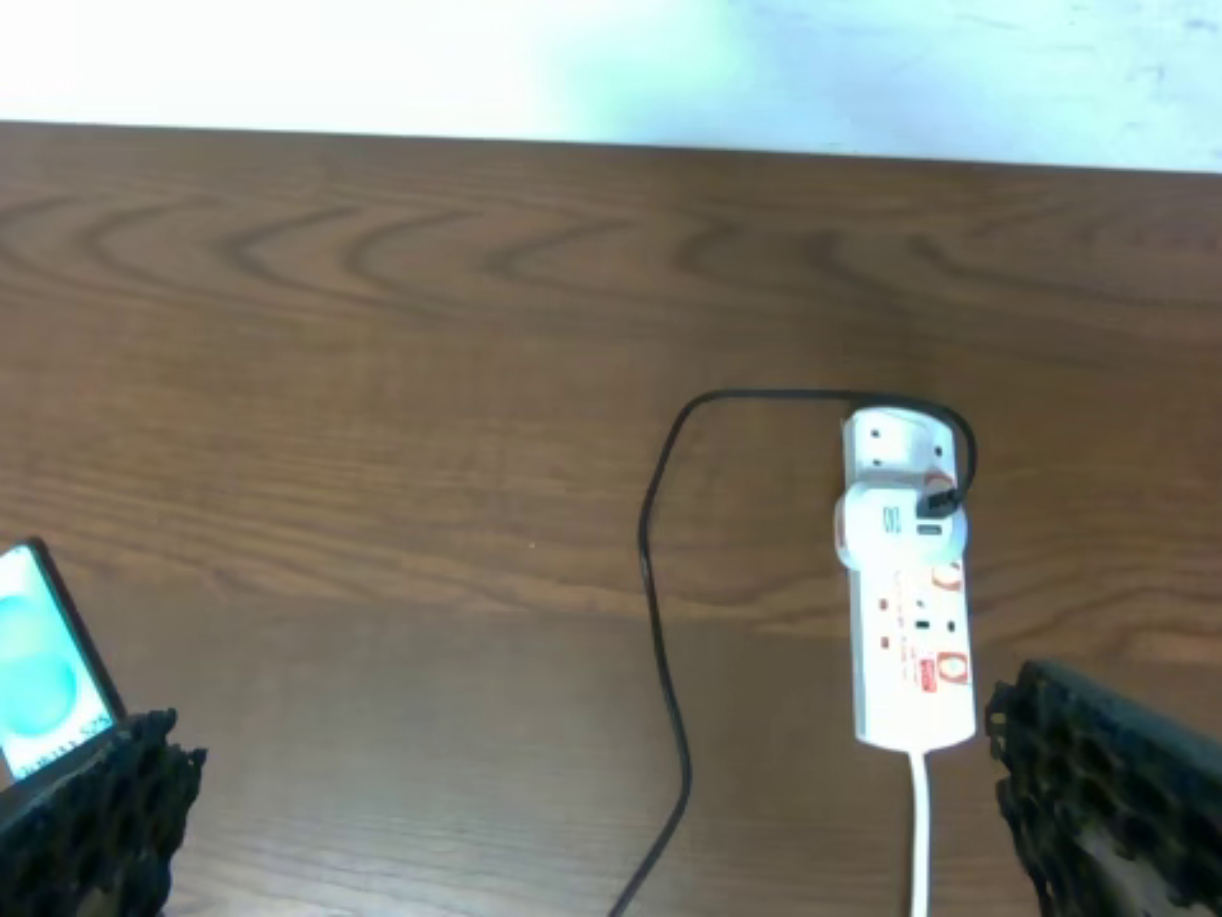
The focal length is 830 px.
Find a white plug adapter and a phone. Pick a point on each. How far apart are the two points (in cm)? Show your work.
White plug adapter: pixel (902, 548), depth ≈ 46.8 cm
Phone: pixel (19, 635), depth ≈ 52.3 cm
Offset across the image ≈ 54.3 cm
Depth offset = 52.3 − 46.8 = 5.5 cm
Total distance = √(offset across the image² + depth offset²) = √(54.3² + 5.5²) = 54.6 cm
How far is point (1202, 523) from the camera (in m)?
0.522
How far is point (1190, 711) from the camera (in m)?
0.489
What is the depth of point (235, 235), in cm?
61.2
